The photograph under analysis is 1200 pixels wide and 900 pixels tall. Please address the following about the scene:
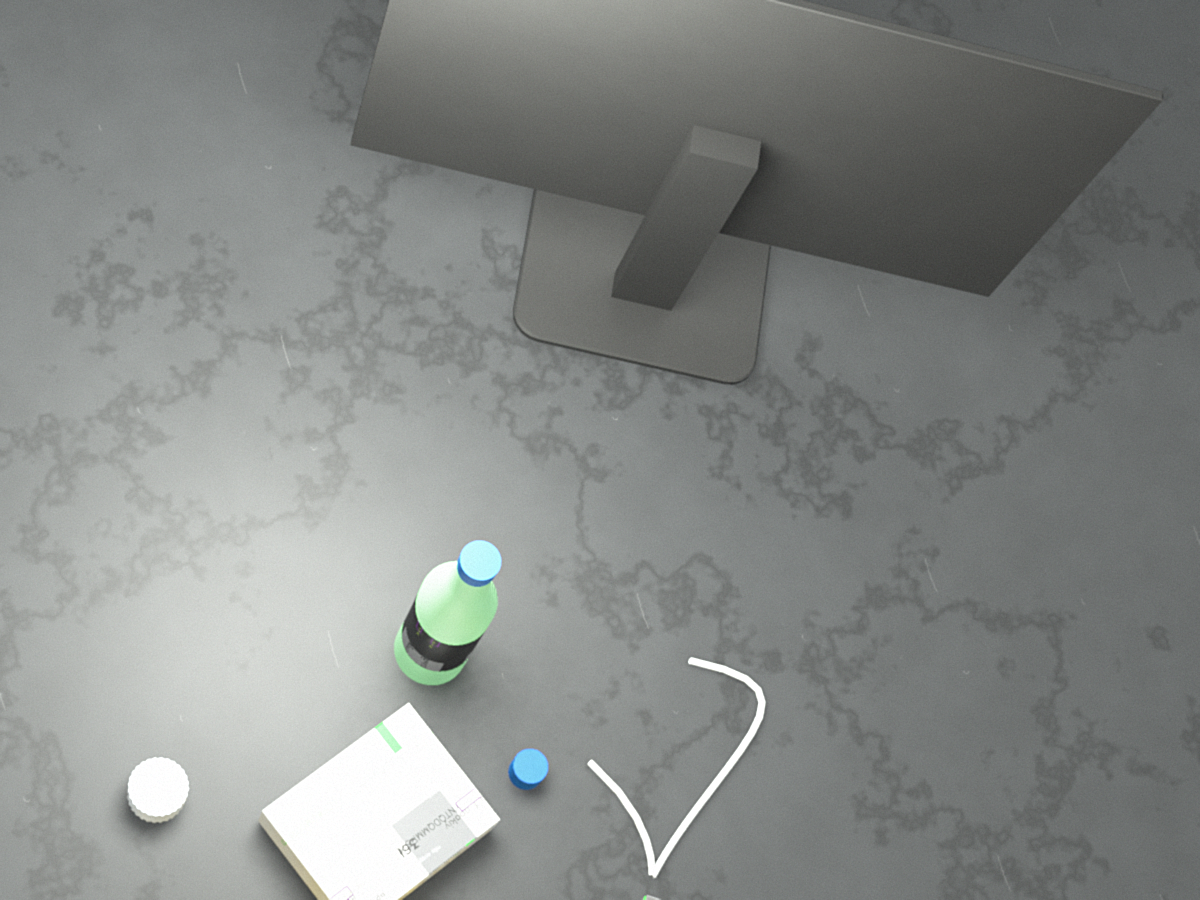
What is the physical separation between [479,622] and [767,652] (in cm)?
31.4

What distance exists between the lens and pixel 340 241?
208.7 cm

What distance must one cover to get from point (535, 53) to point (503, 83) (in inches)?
2.16

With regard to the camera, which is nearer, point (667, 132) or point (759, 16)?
point (759, 16)

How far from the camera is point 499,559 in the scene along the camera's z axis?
5.795ft

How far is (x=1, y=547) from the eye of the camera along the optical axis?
192.3 centimetres

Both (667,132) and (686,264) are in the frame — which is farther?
(686,264)

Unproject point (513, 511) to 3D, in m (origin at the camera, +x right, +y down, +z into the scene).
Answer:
(-0.073, 0.052, 2.032)

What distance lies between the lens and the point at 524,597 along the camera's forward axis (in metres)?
2.01

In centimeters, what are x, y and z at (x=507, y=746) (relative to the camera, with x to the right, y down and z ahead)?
(-7.5, 24.1, 195.7)

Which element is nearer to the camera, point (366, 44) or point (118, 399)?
point (118, 399)

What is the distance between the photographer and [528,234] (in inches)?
83.45

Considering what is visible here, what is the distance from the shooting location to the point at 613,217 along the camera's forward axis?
214.4cm

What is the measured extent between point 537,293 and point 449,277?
7.8cm

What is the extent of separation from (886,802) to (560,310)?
1.657ft

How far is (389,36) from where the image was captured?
1.83 metres

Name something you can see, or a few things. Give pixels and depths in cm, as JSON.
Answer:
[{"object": "monitor", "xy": [733, 154], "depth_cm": 187.8}, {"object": "cylinder", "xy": [528, 769], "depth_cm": 193.0}]

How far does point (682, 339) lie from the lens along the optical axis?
211.6cm
